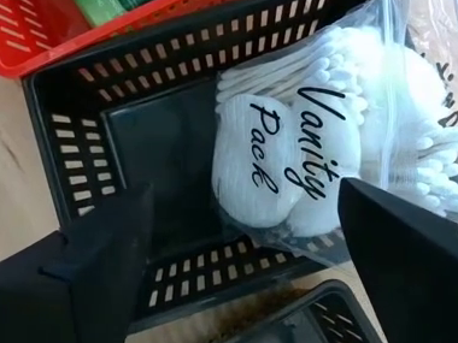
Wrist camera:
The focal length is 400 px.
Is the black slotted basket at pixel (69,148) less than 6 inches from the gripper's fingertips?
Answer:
yes
